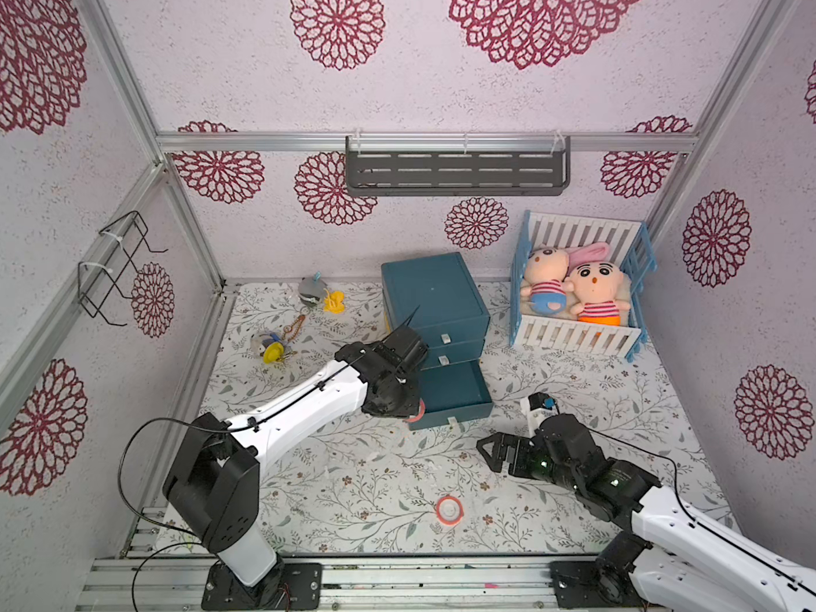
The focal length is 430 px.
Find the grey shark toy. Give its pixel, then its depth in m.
(311, 290), 1.146 m
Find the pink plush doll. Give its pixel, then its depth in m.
(546, 288), 1.061 m
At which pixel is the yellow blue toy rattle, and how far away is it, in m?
(293, 332), 1.119 m
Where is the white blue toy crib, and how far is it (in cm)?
(578, 283), 104.3 cm
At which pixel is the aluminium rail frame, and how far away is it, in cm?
(409, 593), 75.2 cm
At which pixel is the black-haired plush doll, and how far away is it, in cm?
(595, 281), 102.6 cm
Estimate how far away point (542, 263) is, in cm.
107.7
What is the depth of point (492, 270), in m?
1.28
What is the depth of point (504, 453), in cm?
73.1
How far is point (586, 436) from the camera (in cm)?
62.1
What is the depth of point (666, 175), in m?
1.04
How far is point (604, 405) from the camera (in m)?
0.99
